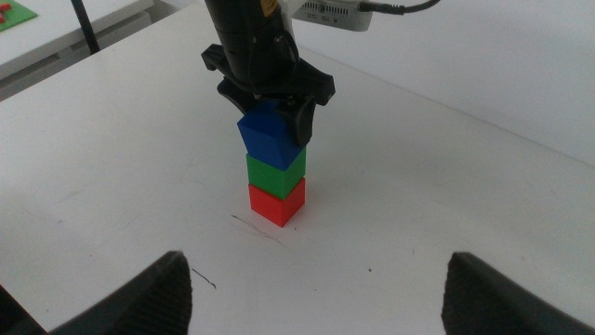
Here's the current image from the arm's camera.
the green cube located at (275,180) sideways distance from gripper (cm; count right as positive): -3
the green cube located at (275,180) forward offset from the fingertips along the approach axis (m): 0.34
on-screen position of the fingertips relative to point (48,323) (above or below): above
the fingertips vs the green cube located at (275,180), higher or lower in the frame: lower
